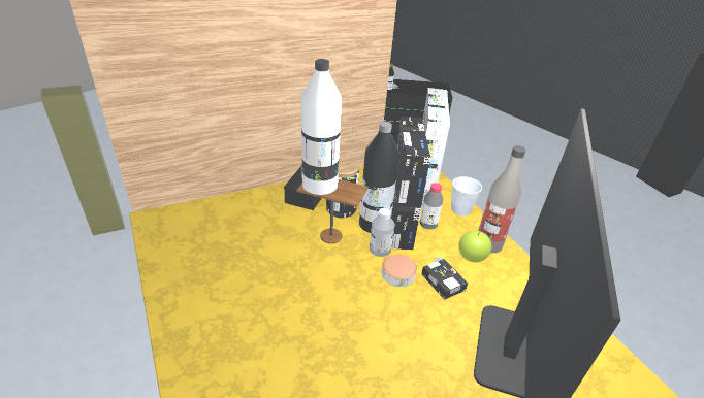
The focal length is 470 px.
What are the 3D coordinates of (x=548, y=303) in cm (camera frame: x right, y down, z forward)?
(34.6, 18.4, 80.5)

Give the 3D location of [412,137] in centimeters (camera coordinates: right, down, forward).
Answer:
(14.7, -14.8, 113.2)

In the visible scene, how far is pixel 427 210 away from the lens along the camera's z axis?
1276 millimetres

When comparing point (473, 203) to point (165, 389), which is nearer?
point (165, 389)

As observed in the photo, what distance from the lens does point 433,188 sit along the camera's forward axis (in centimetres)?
124.4

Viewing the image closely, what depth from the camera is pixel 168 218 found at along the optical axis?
4.220 feet

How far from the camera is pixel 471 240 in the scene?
1172 mm

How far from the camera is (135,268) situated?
2.345 m

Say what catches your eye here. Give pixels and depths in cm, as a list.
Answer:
- monitor [554, 300]: 76.9 cm
- can [398, 270]: 112.2 cm
- bottle [379, 175]: 116.8 cm

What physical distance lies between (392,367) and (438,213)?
0.482 metres

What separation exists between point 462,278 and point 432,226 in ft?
0.731

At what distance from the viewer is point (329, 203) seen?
131.0 cm

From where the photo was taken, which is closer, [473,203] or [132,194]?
[473,203]

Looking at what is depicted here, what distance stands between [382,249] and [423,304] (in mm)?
185

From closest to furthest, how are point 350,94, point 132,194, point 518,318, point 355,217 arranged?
point 518,318
point 355,217
point 132,194
point 350,94

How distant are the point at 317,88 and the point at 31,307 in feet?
6.245

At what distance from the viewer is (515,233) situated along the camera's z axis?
107.66 inches

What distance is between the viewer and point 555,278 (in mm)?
799
